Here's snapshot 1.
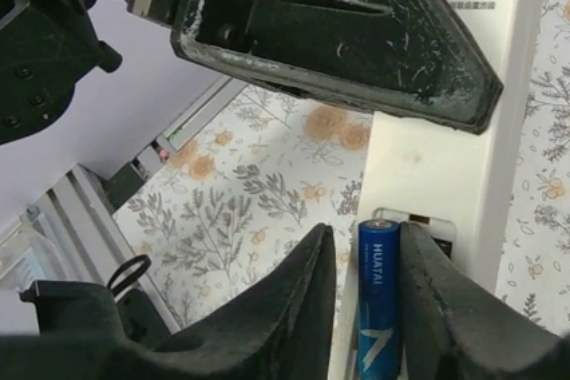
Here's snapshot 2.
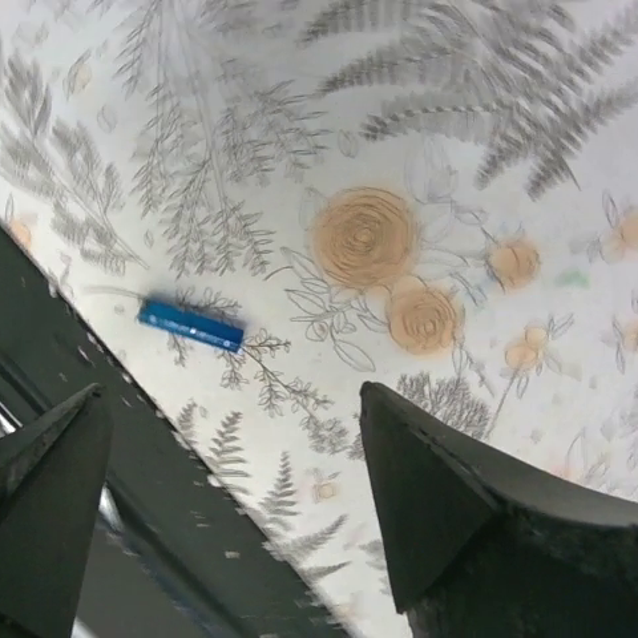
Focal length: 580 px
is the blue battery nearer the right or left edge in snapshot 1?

right

